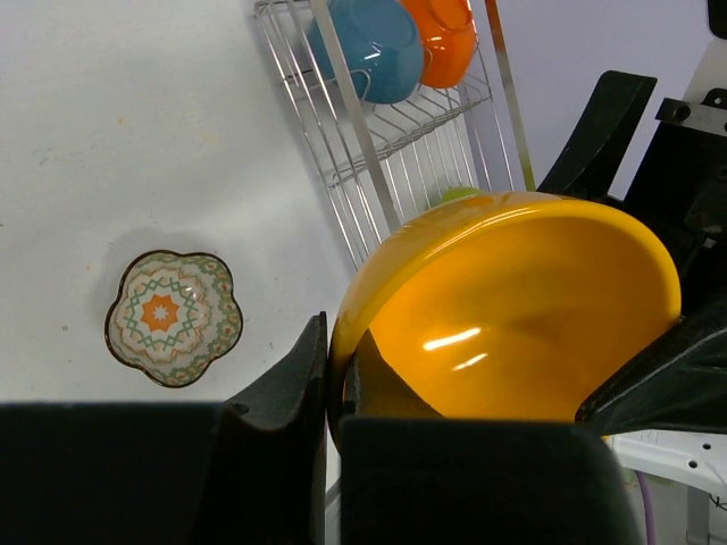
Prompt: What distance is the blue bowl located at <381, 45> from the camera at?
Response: 0.385 m

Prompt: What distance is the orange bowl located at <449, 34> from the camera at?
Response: 0.462 m

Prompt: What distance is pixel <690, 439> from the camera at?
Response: 0.432 m

